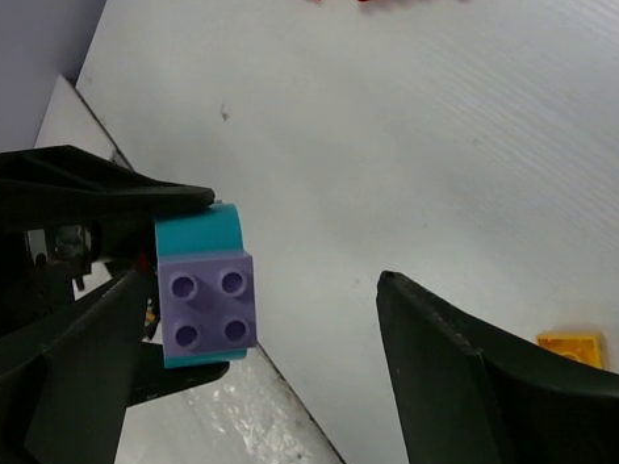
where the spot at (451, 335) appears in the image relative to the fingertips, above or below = below
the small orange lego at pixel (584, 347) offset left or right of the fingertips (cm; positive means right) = 18
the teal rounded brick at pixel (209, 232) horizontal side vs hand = left
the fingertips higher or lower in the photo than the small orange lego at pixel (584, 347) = higher
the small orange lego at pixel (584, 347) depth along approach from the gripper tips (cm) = 5
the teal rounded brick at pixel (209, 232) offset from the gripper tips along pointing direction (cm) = 4
